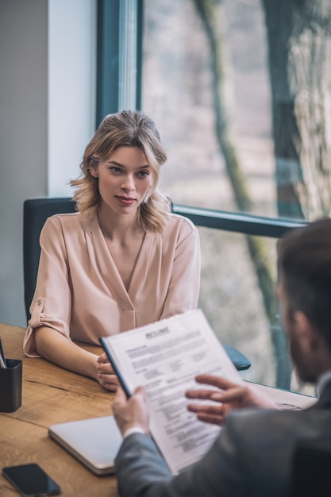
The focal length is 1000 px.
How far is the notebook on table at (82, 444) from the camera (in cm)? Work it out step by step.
Endpoints: (49, 436), (121, 436)
Physical size ≈ 12.6 cm
Size in pixels = 121 - 49 = 72 px
Depth = focal length × physical size / size in pixels = 1000 × 12.6 / 72 = 175.0 cm
